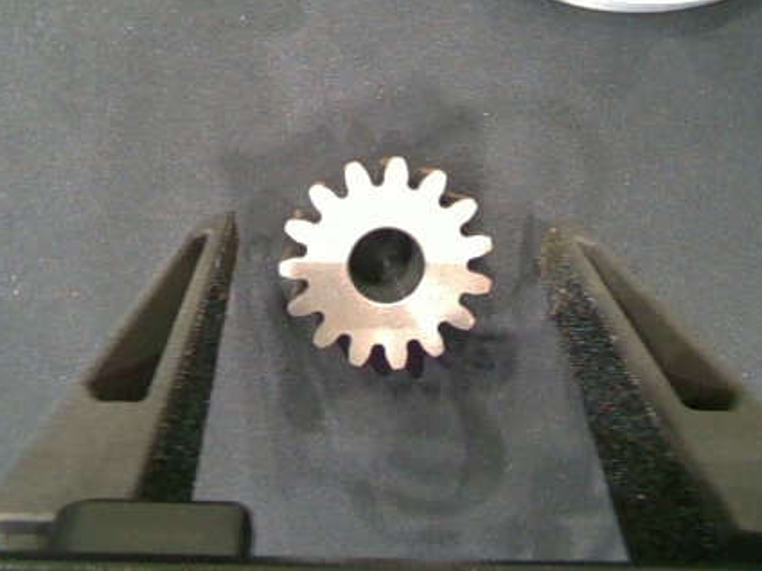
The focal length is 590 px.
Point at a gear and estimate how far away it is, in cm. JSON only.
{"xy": [381, 273], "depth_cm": 13.3}
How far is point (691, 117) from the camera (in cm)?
13.6
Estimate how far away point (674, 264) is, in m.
0.141
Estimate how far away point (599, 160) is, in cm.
13.7
